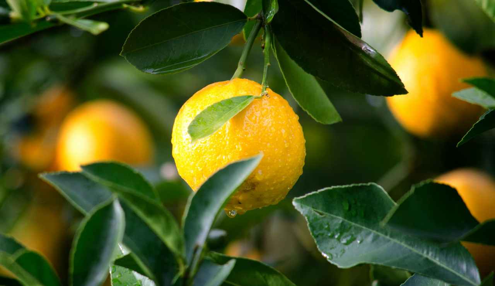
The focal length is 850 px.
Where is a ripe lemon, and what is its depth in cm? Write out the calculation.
Position in the image: (243, 144)
Endpoints: (176, 118), (301, 167)
Size in pixels = √((301 - 176)² + (167 - 118)²) = 134 px
Physical size ≈ 6.8 cm
Depth = focal length × physical size / size in pixels = 850 × 6.8 / 134 = 43.1 cm
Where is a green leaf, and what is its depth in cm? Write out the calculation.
Position in the image: (212, 203)
Endpoints: (185, 256), (260, 154)
Size in pixels = √((260 - 185)² + (256 - 154)²) = 127 px
Physical size ≈ 5.7 cm
Depth = focal length × physical size / size in pixels = 850 × 5.7 / 127 = 38.1 cm
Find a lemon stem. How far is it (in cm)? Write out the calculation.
Position in the image: (266, 58)
Endpoints: (263, 94), (268, 24)
Size in pixels = √((268 - 263)² + (94 - 24)²) = 70 px
Physical size ≈ 3.6 cm
Depth = focal length × physical size / size in pixels = 850 × 3.6 / 70 = 43.7 cm
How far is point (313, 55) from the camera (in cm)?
43.1
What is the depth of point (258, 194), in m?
0.429
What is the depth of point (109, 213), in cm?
37.8
